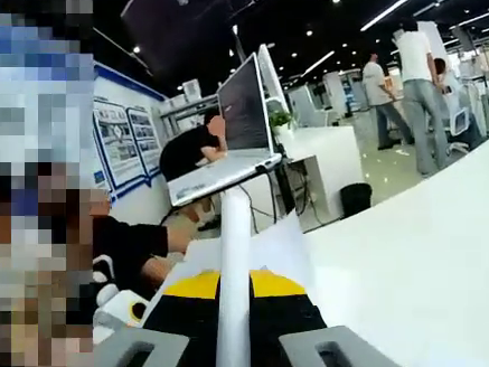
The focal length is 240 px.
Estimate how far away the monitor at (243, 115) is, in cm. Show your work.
Physical size ≈ 22.2 cm
Opposite edges: (236, 70), (250, 149)
Size in the image = √((250 − 236)² + (149 − 70)²) = 80 px
Depth = focal length × physical size / size in the image = 240 × 22.2 / 80 = 66.6 cm
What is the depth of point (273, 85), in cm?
319.7
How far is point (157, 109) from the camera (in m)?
4.535
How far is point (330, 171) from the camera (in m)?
1.789
